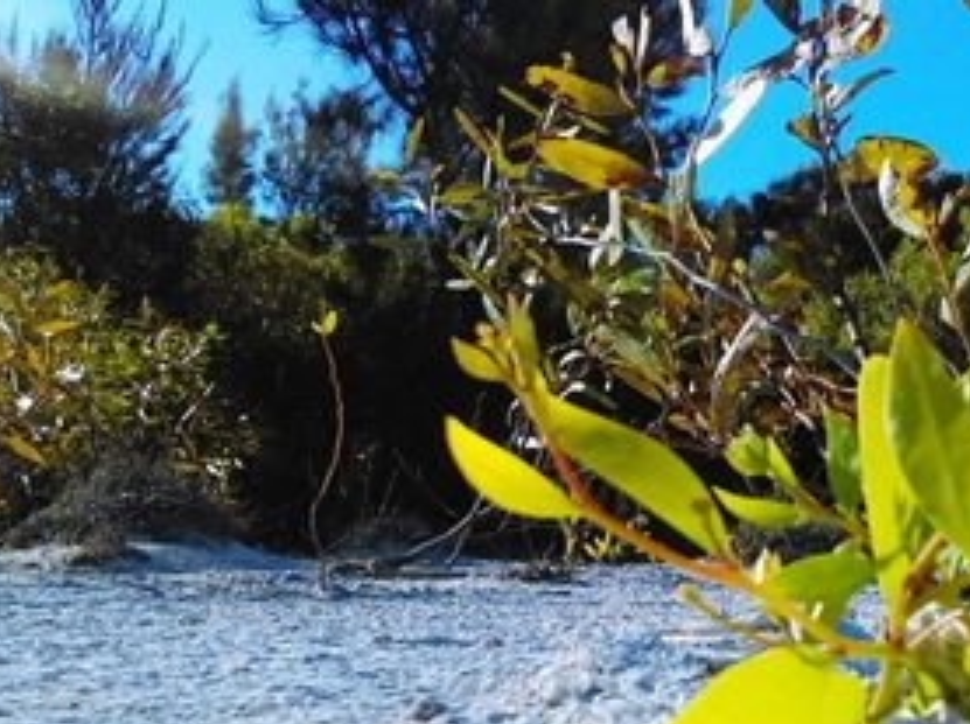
The estimated distance from the green leaf located at (884, 491) to the spot at pixel (964, 704) is 5.0cm.
Along the camera's viewing axis, the green leaf located at (884, 491) is 46.0cm out.
In this image, the depth of the spot at pixel (964, 704) is roughly 47.7cm.
